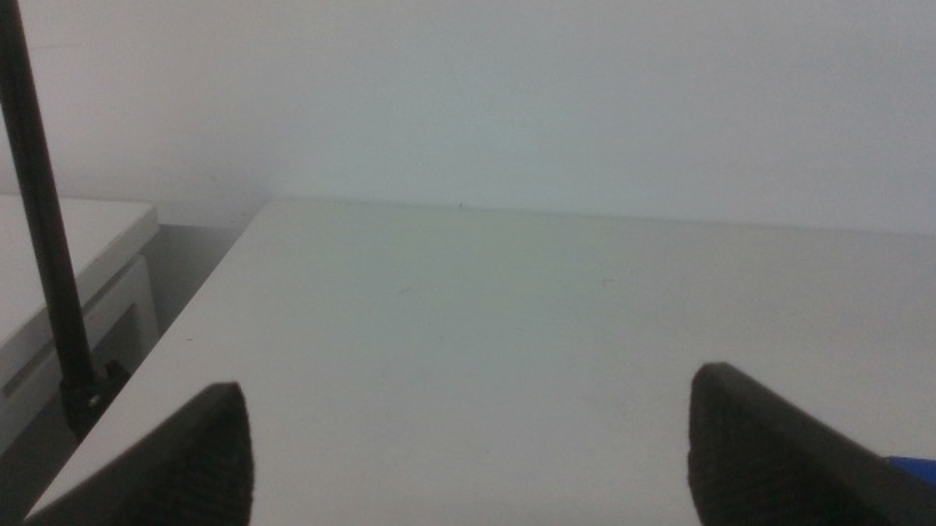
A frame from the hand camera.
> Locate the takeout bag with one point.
takeout bag not visible
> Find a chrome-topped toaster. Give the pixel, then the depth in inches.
chrome-topped toaster not visible
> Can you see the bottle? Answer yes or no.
no
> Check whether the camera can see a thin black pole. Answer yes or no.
yes
